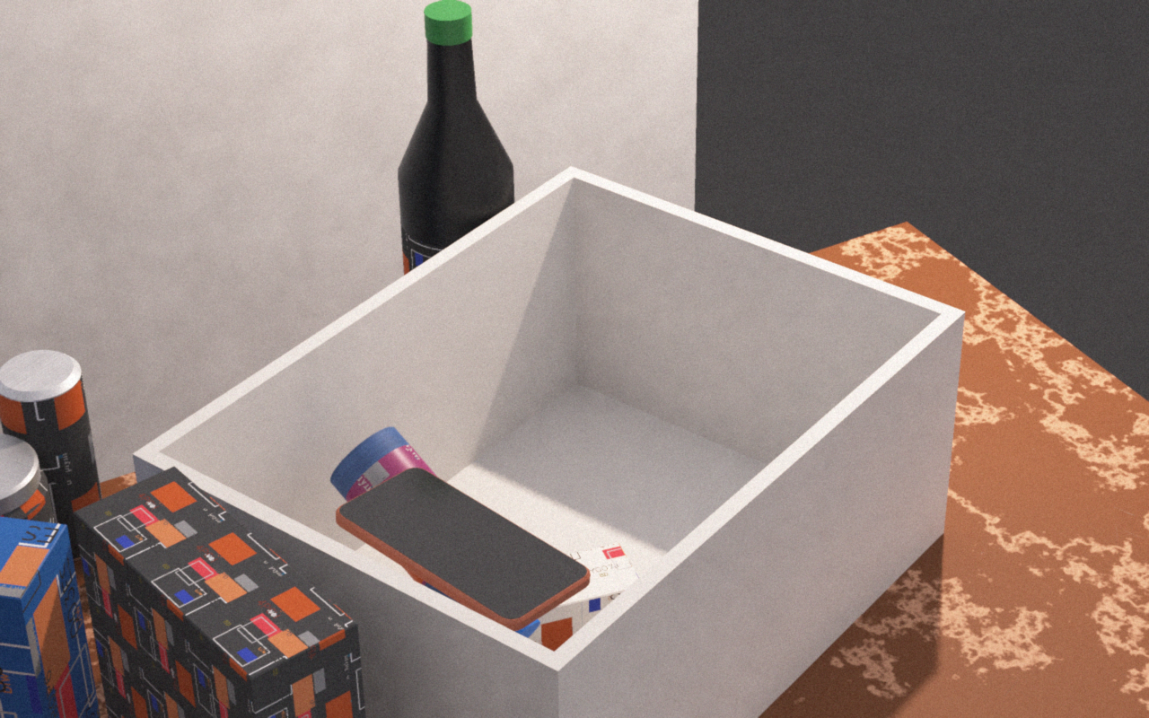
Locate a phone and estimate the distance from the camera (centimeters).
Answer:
[463,548], 128.9 centimeters

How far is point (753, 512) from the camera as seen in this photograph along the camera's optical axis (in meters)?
1.257

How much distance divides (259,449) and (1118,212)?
7.124ft

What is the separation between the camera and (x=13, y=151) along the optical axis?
5.807 ft

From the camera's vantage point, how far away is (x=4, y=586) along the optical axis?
1231 mm

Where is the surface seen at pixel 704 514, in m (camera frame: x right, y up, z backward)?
(0.084, -0.101, -1.510)

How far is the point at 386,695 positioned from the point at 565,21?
866 mm

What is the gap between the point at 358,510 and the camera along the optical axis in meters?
1.314

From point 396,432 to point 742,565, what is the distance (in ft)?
0.776

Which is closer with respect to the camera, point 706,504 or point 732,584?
point 732,584

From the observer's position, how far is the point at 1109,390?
162.3 centimetres

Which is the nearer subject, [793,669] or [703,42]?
[793,669]

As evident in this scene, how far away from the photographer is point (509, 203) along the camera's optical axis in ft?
4.971

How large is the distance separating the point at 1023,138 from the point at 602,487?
209.3cm

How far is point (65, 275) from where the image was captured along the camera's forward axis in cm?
184.7

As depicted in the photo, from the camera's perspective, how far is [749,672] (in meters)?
1.325

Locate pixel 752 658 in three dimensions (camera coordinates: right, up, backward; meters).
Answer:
(0.101, -0.170, -1.321)

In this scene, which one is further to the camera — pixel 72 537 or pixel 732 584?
pixel 72 537
